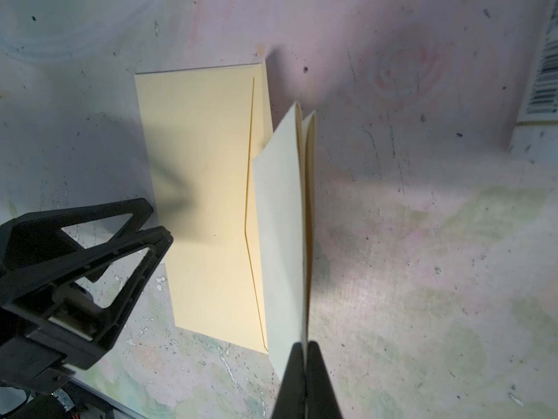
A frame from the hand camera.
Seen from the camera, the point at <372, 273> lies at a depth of 159 millimetres.
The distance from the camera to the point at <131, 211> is 217 millimetres.
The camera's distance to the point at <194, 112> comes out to 188 millimetres.
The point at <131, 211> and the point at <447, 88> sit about 244 millimetres from each other.
